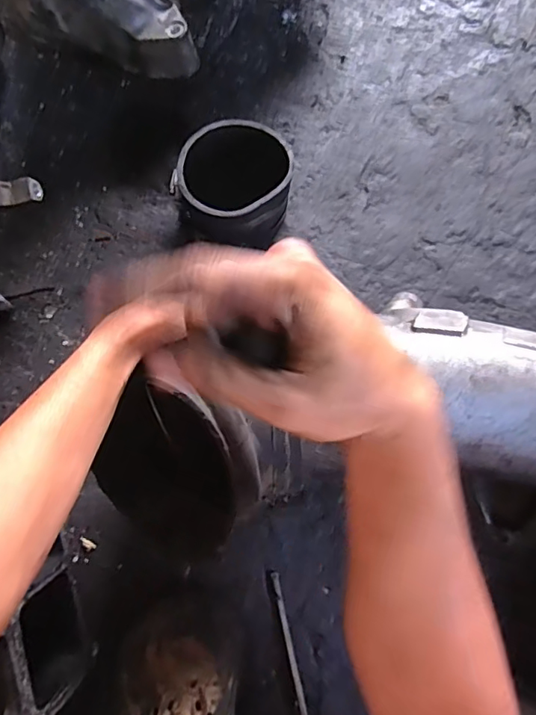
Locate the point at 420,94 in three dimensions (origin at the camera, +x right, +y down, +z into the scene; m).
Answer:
(0.200, -0.349, 0.691)

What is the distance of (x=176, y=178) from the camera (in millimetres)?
581

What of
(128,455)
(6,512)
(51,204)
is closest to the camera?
(6,512)

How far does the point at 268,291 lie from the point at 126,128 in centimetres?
55.3

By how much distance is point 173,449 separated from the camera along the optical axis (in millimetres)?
563

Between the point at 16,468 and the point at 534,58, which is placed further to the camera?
the point at 534,58

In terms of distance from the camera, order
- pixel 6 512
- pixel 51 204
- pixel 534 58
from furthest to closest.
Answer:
pixel 534 58
pixel 51 204
pixel 6 512

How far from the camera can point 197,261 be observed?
19.8 centimetres

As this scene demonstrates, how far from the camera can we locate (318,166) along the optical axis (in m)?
0.66

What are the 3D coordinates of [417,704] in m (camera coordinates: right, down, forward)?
(0.077, 0.181, 0.302)

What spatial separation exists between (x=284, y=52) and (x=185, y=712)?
759 millimetres

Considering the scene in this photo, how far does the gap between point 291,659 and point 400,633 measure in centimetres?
30.8

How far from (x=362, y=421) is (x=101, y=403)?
208mm

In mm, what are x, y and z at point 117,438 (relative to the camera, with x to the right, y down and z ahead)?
(-148, 78, 520)

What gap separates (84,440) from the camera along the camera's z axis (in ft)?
1.16

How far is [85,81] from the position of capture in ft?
2.19

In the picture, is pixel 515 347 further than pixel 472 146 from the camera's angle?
No

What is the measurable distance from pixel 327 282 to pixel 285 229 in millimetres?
459

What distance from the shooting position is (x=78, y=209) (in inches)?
24.92

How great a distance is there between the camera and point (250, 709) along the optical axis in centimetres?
55.7

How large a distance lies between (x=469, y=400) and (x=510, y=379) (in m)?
0.04

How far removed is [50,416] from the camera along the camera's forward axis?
1.117ft

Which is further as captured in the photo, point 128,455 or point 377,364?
point 128,455
